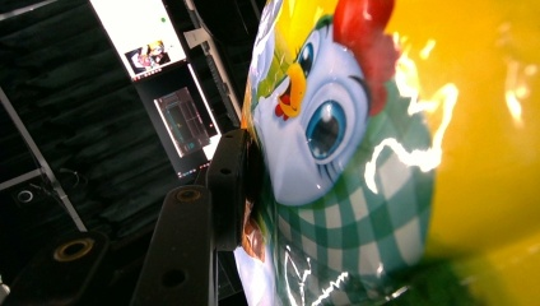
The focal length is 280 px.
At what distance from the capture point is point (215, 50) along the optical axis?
1.365 m

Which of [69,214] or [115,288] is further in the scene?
[69,214]

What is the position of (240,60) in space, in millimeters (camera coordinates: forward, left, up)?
(2052, 212, 686)

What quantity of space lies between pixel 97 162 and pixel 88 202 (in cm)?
31.4

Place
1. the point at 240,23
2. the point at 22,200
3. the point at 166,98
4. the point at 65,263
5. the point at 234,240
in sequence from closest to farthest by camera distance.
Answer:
1. the point at 65,263
2. the point at 234,240
3. the point at 240,23
4. the point at 166,98
5. the point at 22,200

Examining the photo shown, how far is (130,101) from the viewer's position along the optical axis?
2.083 m

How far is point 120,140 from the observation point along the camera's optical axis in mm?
2104

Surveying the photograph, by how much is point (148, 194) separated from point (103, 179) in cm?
34.9

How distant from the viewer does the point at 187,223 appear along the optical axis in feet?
0.230

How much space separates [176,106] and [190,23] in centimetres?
53.5

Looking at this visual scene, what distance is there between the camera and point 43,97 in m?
2.007

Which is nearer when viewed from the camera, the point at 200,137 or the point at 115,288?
the point at 115,288

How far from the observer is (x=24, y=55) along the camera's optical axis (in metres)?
1.974

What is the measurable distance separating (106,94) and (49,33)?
0.569 metres

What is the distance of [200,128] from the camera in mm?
1785

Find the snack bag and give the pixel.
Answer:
(383,158)

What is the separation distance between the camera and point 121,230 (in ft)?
7.110

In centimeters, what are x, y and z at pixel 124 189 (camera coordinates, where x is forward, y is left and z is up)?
(214.2, 112.6, -28.6)
